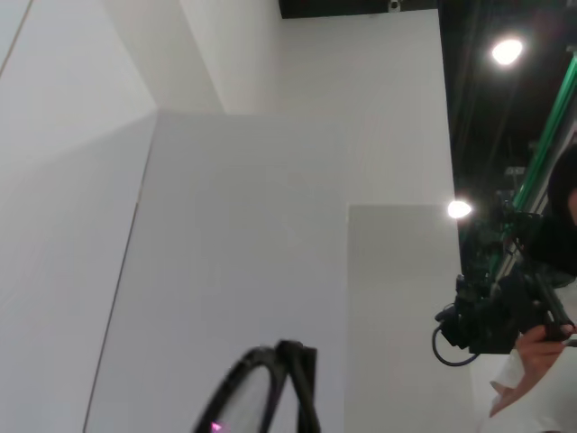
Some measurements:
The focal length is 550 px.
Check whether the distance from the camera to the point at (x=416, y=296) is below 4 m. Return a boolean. true
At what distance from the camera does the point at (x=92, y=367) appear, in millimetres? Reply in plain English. The range from the camera to the point at (x=92, y=367) is 839 mm.
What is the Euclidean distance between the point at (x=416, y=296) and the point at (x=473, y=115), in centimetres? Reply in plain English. The distance separating the point at (x=416, y=296) and the point at (x=473, y=115) is roughly 266.4 cm.
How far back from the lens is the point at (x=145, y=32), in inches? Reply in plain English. The depth of the point at (x=145, y=32) is 43.3 in.
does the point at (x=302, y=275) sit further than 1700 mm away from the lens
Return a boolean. false
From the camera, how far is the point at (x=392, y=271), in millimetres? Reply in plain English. In camera coordinates, the point at (x=392, y=271) has a depth of 1896 mm.
